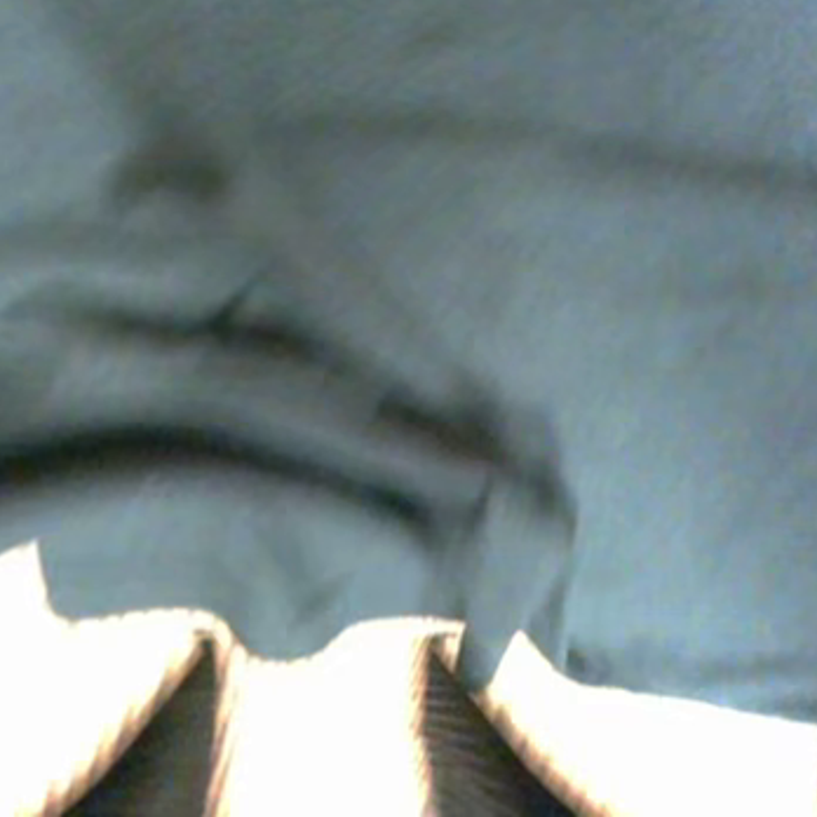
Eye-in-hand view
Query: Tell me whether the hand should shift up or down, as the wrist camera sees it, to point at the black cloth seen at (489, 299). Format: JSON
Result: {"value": "up"}
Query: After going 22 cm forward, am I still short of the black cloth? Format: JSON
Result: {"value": false}
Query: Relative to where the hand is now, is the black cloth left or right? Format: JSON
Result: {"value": "right"}
